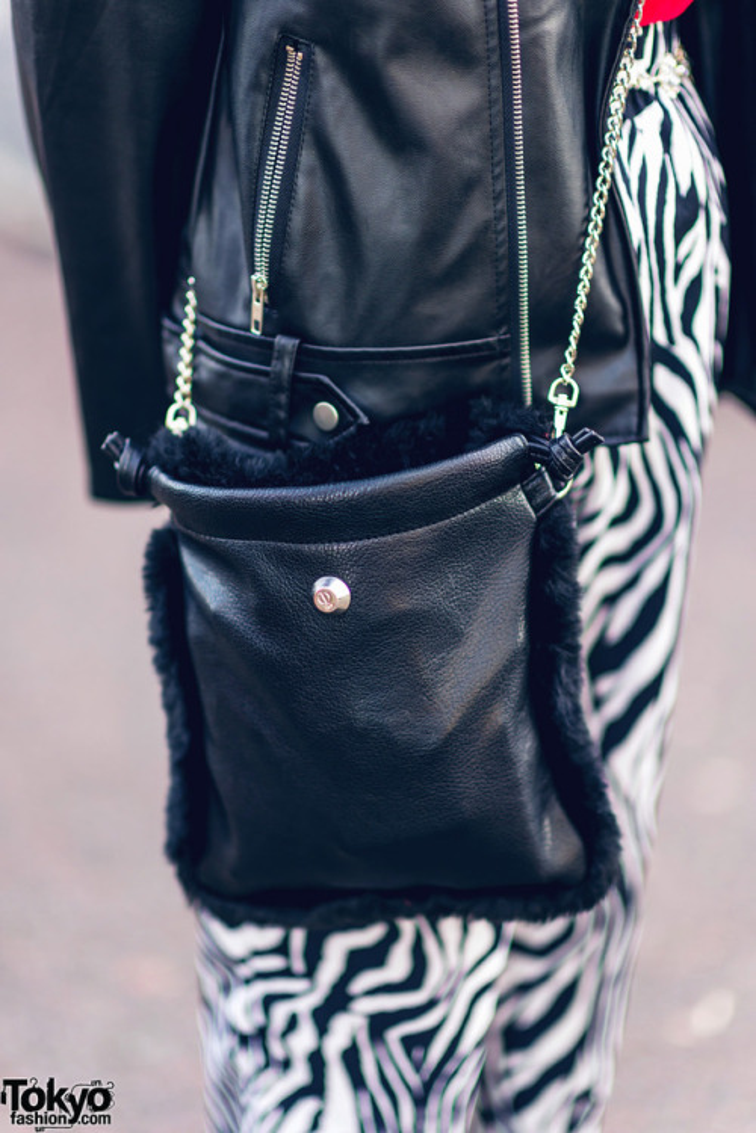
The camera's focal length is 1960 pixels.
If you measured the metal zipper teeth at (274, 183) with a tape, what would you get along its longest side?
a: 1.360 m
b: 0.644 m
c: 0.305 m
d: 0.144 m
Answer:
d
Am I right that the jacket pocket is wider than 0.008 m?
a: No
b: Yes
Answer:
b
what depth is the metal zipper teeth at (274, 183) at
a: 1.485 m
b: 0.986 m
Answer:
b
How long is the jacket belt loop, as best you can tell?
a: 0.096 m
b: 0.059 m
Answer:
b
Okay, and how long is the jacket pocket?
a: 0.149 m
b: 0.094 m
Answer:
a
